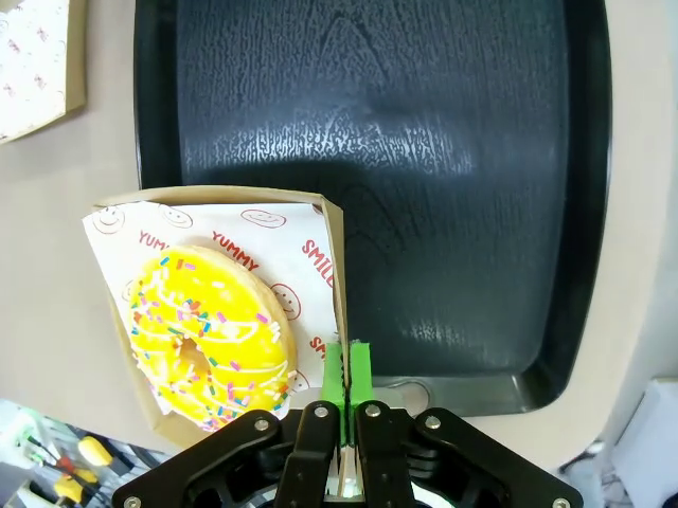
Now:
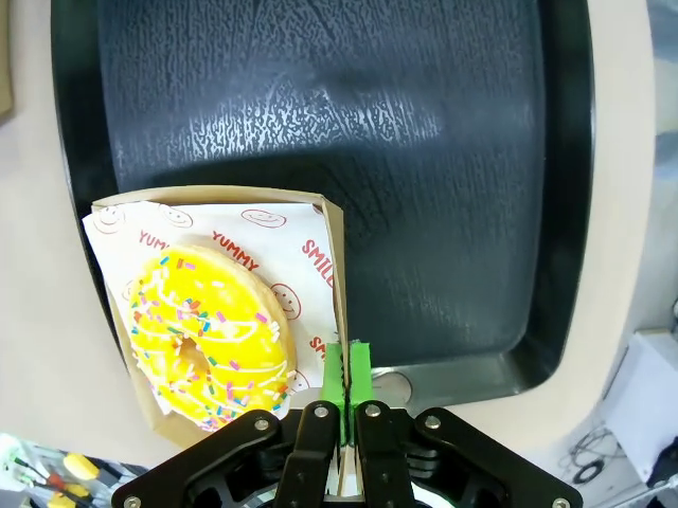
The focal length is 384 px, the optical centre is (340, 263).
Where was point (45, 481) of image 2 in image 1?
[55, 462]
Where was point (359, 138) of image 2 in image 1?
[403, 169]
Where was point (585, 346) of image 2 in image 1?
[593, 376]
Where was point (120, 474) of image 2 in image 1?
[132, 465]
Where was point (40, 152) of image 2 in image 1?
[110, 149]
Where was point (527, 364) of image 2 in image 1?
[536, 386]
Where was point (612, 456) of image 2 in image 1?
[619, 503]
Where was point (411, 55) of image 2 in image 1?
[454, 99]
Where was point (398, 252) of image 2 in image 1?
[429, 272]
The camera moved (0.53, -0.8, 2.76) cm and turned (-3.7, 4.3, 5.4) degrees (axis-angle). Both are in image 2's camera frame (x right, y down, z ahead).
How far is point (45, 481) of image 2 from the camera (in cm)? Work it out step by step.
Same point in image 1: (55, 462)
Lens distortion: too large to triangulate
Depth ≈ 52.0 cm
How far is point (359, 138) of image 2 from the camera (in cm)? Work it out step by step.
Same point in image 1: (403, 169)
Lens distortion: small
Corrected for the turn = (403, 169) rotated by (3.7, -4.3, -5.4) degrees = (364, 139)
Parallax in x = 364 - 359 = 5 px, too small to triangulate
Depth ≈ 19.1 cm
